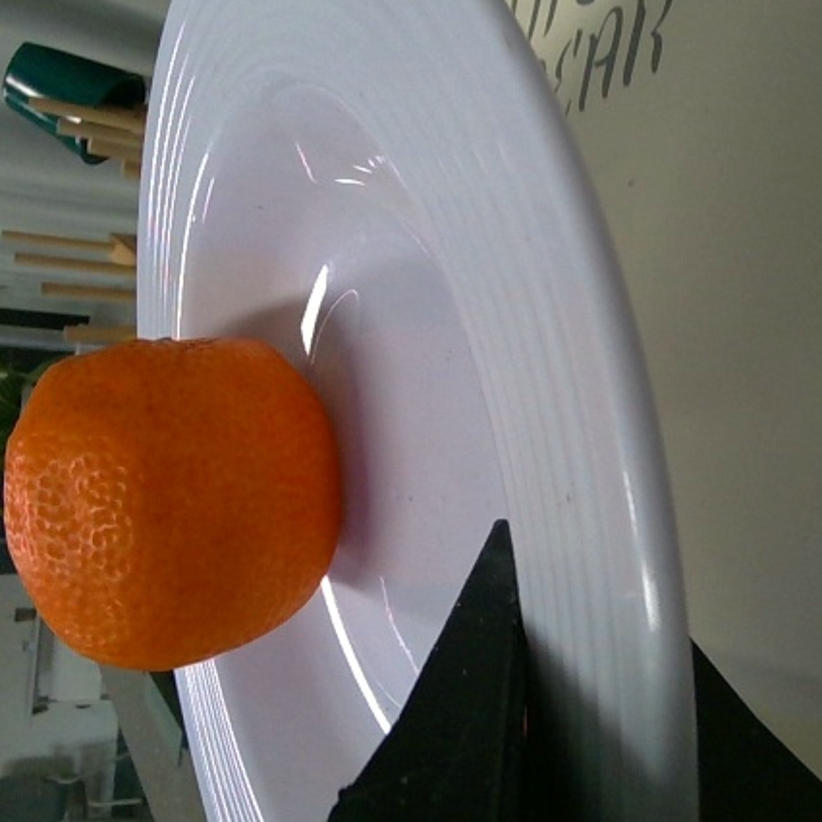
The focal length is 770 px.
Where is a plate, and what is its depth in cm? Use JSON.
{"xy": [369, 195], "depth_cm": 13.9}
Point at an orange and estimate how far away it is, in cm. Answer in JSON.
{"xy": [172, 479], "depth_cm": 13.6}
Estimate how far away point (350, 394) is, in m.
0.164
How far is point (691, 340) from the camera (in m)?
0.193
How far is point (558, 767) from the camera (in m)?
0.073
